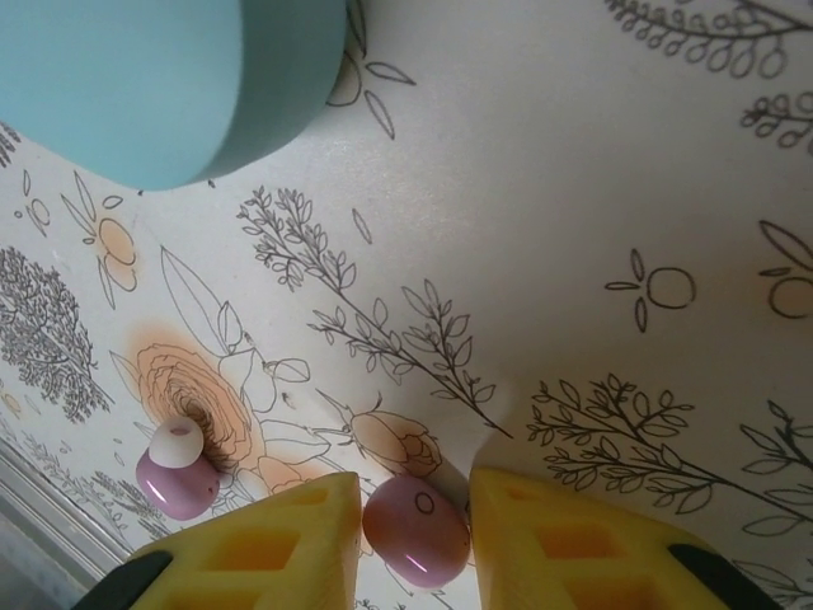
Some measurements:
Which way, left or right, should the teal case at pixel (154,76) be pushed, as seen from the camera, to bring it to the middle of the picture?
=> right
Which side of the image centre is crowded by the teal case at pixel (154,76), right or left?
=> left
